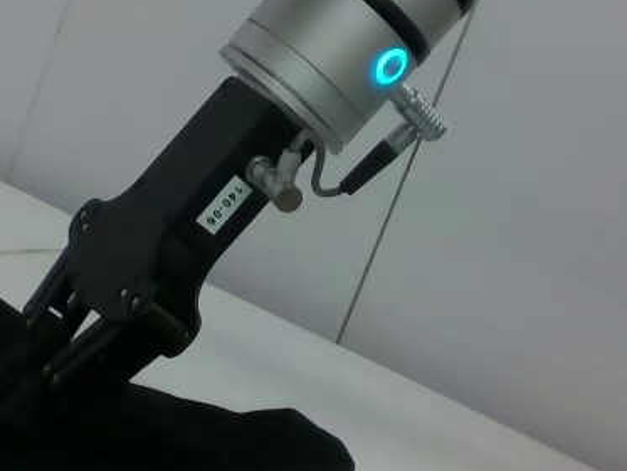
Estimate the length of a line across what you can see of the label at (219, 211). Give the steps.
True size ≈ 2.5 cm
Endpoints: (206, 227), (244, 183)
Size in the image = √((244 − 206)² + (227 − 183)²) = 58 px
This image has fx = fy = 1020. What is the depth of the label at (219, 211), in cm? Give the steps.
Distance from the camera = focal length × true size ÷ size in the image = 1020 × 2.5 ÷ 58 = 44.0 cm
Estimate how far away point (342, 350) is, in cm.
85.1
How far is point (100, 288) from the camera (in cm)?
43.9
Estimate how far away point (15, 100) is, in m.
1.025
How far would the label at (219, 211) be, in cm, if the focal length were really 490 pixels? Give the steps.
Distance from the camera = focal length × true size ÷ size in the image = 490 × 2.5 ÷ 58 = 21.1 cm
